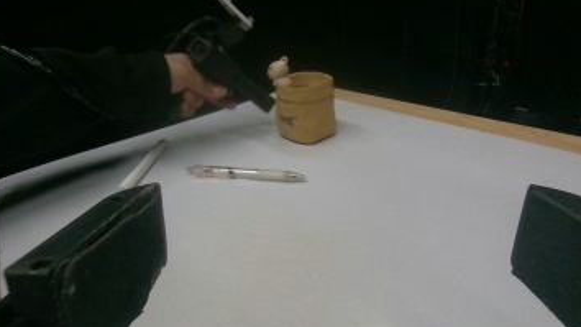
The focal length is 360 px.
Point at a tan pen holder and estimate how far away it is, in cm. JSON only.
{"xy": [306, 114], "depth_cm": 44.9}
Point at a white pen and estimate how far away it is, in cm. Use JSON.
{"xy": [201, 171], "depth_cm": 42.0}
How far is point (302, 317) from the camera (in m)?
0.228
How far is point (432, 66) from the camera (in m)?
1.552
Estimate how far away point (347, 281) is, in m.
0.252
